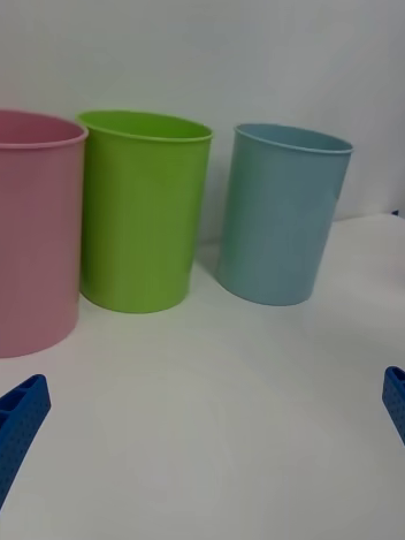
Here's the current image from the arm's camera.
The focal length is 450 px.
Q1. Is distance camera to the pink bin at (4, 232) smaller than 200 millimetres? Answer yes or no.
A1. No

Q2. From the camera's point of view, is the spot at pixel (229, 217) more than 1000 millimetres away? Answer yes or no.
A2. No

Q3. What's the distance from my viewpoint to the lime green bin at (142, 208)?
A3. Estimated at 476 millimetres.

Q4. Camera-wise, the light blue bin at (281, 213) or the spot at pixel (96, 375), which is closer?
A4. The spot at pixel (96, 375), it seems.

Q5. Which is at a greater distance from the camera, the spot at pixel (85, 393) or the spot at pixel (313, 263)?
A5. The spot at pixel (313, 263) is deeper.

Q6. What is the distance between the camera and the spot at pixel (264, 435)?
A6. That's 406 millimetres.

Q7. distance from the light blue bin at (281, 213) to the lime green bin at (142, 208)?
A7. 171 millimetres or so.

